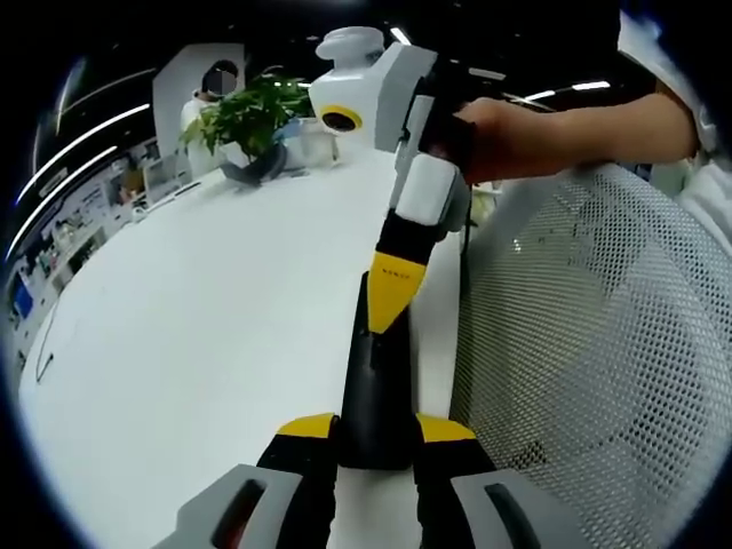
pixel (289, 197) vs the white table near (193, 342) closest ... white table near (193, 342)
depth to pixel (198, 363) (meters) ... 0.15
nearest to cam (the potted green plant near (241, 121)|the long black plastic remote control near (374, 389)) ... long black plastic remote control
